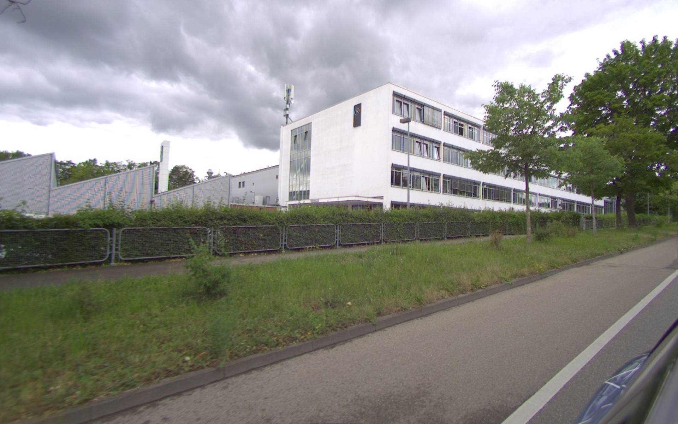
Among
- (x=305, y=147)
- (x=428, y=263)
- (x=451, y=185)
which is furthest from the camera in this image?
(x=305, y=147)

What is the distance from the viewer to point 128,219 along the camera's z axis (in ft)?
30.2

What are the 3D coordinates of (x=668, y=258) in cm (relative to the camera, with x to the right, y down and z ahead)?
(1093, 160, 1146)

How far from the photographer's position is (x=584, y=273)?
8504mm

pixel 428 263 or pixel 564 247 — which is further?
pixel 564 247

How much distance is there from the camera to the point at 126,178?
3825cm

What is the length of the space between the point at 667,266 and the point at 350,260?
9.15 metres

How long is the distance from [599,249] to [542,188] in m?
53.1

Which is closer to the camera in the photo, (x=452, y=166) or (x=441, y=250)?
(x=441, y=250)

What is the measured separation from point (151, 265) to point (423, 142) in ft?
115

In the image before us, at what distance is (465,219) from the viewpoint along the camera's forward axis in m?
19.7

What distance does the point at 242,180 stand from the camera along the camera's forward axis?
2535 inches

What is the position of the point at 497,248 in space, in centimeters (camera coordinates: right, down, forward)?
(481, 115, 1038)

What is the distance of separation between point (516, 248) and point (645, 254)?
5.61 m

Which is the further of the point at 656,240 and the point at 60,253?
the point at 656,240

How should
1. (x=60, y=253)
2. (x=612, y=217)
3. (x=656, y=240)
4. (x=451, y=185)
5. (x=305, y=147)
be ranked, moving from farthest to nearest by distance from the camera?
1. (x=305, y=147)
2. (x=451, y=185)
3. (x=612, y=217)
4. (x=656, y=240)
5. (x=60, y=253)

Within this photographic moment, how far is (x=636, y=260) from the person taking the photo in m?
10.9

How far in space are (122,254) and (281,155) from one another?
145 ft

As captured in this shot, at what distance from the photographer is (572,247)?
39.1ft

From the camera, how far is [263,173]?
2274 inches

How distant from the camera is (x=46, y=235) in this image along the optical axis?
798 cm

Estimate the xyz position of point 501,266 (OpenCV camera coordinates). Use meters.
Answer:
(3.72, 1.26, 7.81)

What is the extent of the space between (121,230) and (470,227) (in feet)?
56.1
